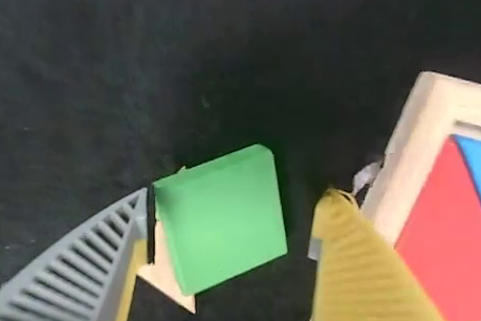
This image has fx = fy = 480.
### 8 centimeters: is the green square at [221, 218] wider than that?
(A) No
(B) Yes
A

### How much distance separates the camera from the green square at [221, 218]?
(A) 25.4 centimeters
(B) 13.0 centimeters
B

